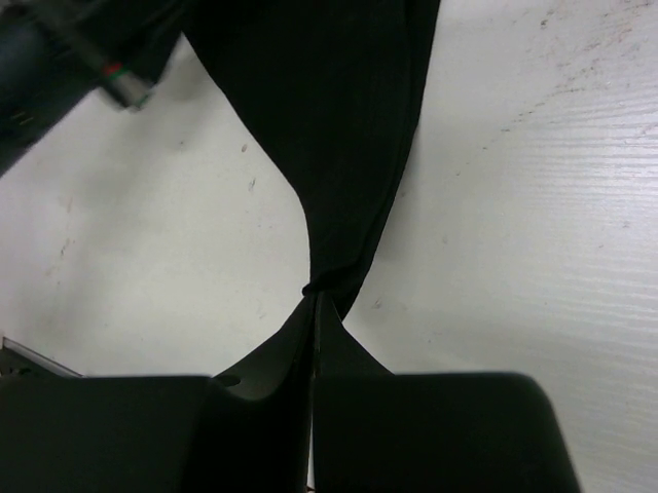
Compute the depth of the spot at pixel <478, 144> in camera coordinates. I need it in inches. Roughly is fine. Number only.
Answer: 8
Between the spot at pixel <487, 58> and the spot at pixel <16, 375>, how far is it in inches? Roughly is fine. Number only.
Answer: 20
So how far away from us is the spot at pixel <225, 259> in this picture in inches? Roughly is fine. Number only.
Answer: 11
Out of the spot at pixel <506, 279> and the spot at pixel <89, 128>, which one is the farther away?
Answer: spot at pixel <89, 128>
Work out how far the spot at pixel <16, 375> is from the camera's viewpoint. I need it in inches. Roughly is fine. Number only.
Answer: 17
How far from the spot at pixel <506, 279> is the spot at pixel <89, 128> in inches? Roughly is fine. Number only.
Answer: 16
